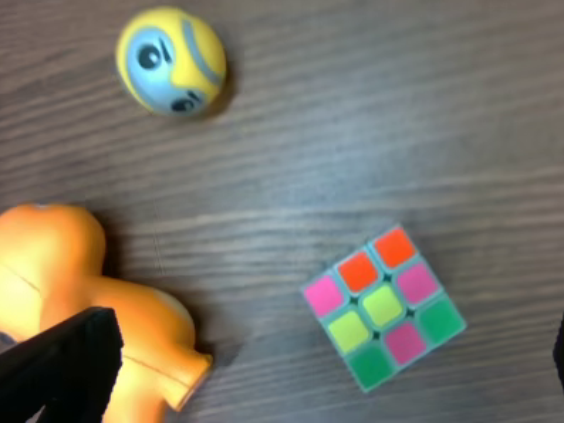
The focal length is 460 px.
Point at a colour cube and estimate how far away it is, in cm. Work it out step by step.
Pixel: (378, 300)
Opposite edges: (348, 256), (416, 359)
Span in the image = sqrt((416 - 348)**2 + (359 - 256)**2) = 123 px
Real span ~ 5.5 cm
Distance = focal length * real span / span in the image = 460 * 5.5 / 123 = 20.6 cm
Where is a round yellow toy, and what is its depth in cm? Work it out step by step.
Pixel: (169, 54)
Opposite edges: (130, 21), (211, 101)
Span in the image = sqrt((211 - 130)**2 + (101 - 21)**2) = 114 px
Real span ~ 5.7 cm
Distance = focal length * real span / span in the image = 460 * 5.7 / 114 = 23.0 cm
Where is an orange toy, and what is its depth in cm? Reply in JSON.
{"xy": [33, 280], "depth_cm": 21.9}
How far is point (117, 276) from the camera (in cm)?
27.7
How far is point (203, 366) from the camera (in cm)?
21.8
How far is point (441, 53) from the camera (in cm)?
27.5
